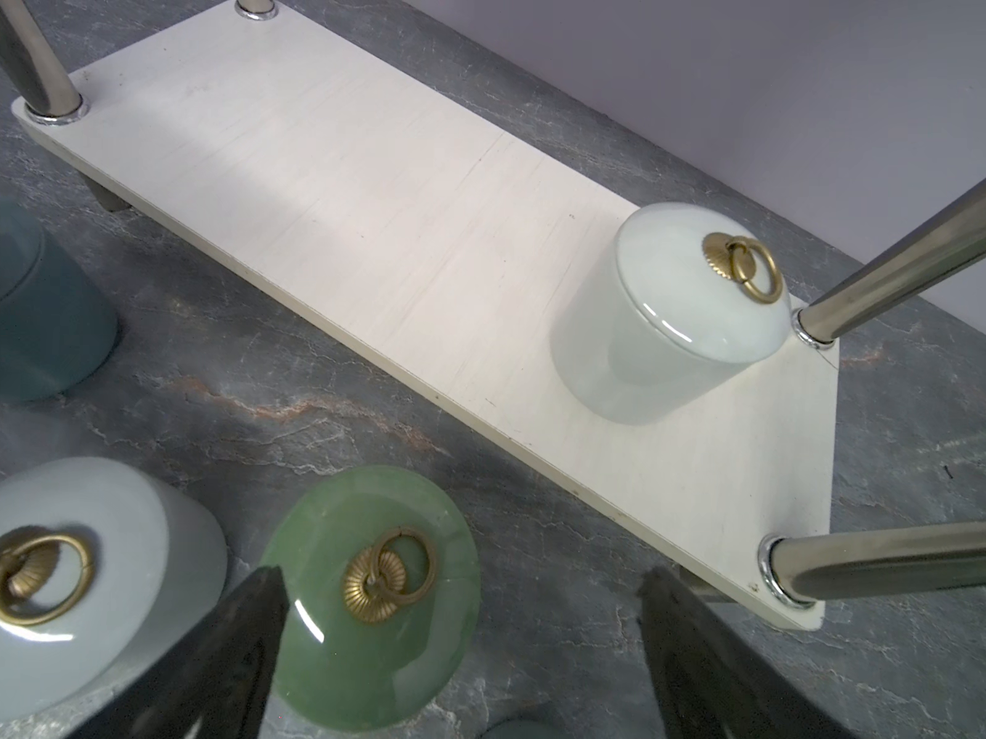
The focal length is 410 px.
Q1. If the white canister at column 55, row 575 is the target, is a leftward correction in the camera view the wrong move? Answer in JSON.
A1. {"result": "no"}

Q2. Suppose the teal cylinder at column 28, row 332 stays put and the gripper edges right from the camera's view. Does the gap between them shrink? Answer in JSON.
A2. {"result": "no"}

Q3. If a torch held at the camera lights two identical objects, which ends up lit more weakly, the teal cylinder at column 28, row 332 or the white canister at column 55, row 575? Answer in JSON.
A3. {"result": "the teal cylinder"}

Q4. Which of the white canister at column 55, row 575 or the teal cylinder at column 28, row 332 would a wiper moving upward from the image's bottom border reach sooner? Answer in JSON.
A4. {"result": "the white canister"}

